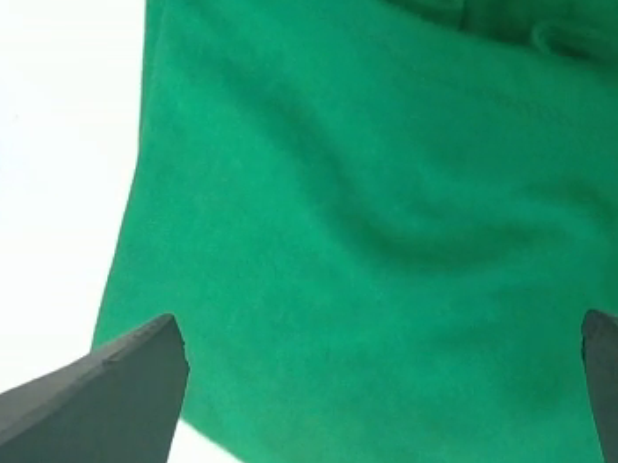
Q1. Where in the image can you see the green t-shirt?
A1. (x=381, y=337)

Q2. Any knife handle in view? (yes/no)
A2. no

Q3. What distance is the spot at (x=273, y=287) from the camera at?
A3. The spot at (x=273, y=287) lies at roughly 25.1 cm from the camera.

